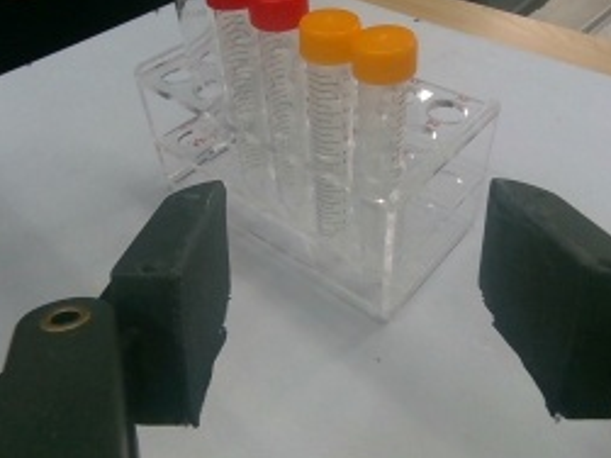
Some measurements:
depth margin the surface at (488,352) over the surface at (164,388) (inches) = 5.7
depth margin the surface at (307,205) over the surface at (176,300) (inches) = 6.2
depth margin the surface at (110,259) over the surface at (188,376) (inches) = 7.6
sensor-to-surface at (210,118) distance (inches) = 9.3
point-to-point distance the surface at (210,118)–the surface at (188,376) (inches) = 6.9
